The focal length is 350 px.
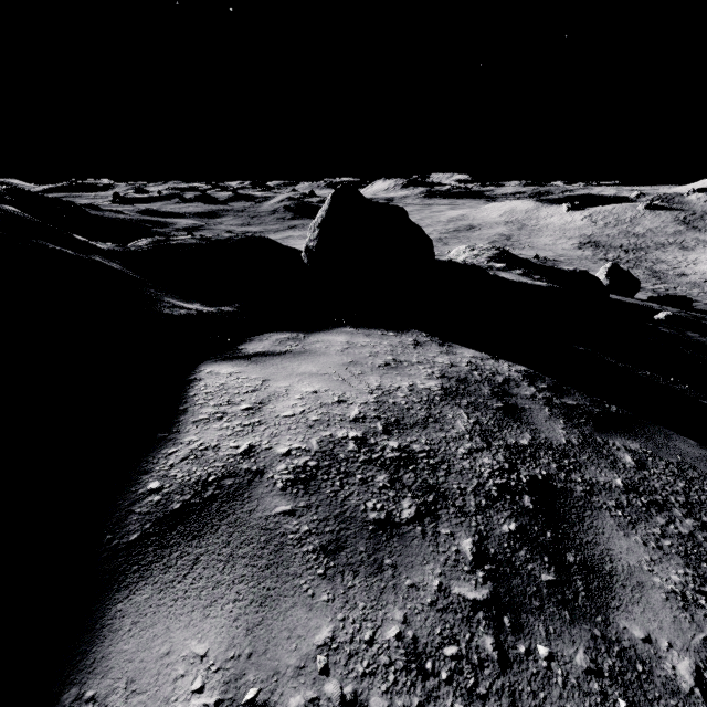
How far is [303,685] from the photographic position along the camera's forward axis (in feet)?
3.90

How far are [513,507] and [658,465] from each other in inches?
82.4

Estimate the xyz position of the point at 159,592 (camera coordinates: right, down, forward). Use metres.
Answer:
(-0.76, 0.94, 1.38)

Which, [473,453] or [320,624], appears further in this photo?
[473,453]

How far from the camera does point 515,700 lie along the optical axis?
50.8 inches

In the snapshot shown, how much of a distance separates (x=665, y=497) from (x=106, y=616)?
3.71 m

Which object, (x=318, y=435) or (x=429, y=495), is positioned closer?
(x=429, y=495)

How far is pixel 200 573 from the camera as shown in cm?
147

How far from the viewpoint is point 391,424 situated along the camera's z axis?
2.88m

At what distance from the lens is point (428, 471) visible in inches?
95.3

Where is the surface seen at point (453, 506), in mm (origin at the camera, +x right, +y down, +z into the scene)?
(610, 934, 2158)

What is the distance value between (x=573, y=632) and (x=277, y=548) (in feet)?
4.54

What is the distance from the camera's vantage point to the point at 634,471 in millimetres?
3094

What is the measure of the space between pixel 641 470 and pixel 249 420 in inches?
134

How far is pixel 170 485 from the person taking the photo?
191 centimetres

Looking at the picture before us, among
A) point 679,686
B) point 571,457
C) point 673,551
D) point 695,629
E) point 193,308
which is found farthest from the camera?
point 193,308

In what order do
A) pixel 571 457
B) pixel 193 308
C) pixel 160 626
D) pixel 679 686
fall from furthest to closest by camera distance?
pixel 193 308
pixel 571 457
pixel 679 686
pixel 160 626

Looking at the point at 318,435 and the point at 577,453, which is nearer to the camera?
the point at 318,435

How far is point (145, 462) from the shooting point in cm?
207

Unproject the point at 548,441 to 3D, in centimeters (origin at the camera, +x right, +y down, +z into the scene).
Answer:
(179, 81, 324)

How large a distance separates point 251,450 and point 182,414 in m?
0.73

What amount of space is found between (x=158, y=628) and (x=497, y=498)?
1.95 meters

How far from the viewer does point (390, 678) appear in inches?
49.8
